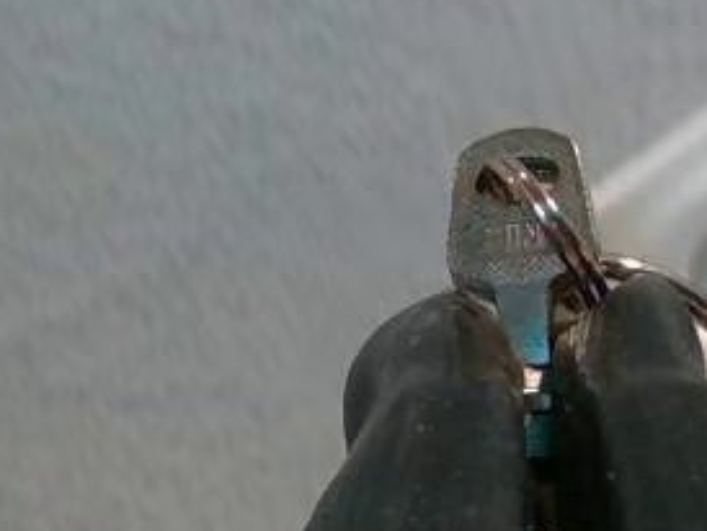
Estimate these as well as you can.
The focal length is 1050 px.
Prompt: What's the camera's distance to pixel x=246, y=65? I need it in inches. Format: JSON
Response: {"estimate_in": 5.7}

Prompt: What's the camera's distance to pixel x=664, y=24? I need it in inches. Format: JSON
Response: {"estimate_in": 4.8}

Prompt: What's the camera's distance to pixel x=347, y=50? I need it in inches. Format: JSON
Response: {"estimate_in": 5.5}

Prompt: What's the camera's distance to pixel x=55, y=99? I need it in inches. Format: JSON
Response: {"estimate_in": 6.2}

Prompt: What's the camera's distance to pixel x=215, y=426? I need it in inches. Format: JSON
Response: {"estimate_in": 6.1}

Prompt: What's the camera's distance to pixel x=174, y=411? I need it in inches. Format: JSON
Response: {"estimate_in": 6.2}

